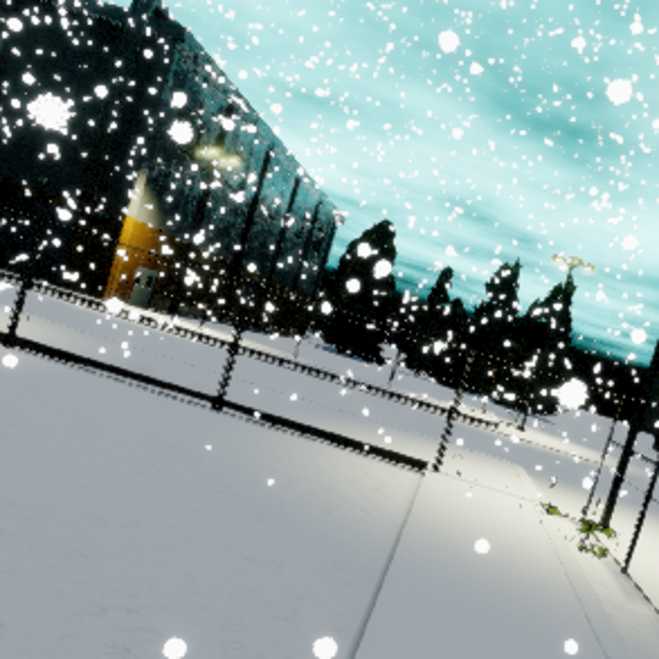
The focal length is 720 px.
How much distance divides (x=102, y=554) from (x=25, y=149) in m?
42.8

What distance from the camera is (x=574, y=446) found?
40.8 metres

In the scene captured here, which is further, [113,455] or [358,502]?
[358,502]

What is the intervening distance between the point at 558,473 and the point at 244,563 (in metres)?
19.6

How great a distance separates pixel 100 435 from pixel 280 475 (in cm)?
282

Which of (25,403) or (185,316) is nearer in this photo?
(25,403)

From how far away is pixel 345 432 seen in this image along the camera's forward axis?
59.8ft

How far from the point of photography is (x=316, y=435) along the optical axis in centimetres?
1780

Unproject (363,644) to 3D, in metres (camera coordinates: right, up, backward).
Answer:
(0.30, -2.71, -5.96)

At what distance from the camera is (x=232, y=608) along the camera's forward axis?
255 inches

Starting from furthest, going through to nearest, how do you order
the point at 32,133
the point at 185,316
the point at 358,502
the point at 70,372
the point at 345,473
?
the point at 185,316 → the point at 32,133 → the point at 70,372 → the point at 345,473 → the point at 358,502

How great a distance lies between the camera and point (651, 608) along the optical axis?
981 centimetres

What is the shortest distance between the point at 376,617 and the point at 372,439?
11762mm

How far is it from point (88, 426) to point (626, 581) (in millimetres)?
9145

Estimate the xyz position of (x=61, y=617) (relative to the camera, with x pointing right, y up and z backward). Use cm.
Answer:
(-195, -219, -564)

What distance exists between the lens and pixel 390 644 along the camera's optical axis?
20.0 feet

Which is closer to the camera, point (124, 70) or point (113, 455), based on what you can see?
point (113, 455)

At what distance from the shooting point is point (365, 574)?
824cm

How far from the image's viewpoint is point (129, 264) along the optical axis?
46562 millimetres

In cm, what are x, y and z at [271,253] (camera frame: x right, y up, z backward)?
(-503, 689, -7226)

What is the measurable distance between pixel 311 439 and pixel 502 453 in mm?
12079

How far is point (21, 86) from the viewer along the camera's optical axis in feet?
150

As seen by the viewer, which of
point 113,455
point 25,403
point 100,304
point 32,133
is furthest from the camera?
point 32,133
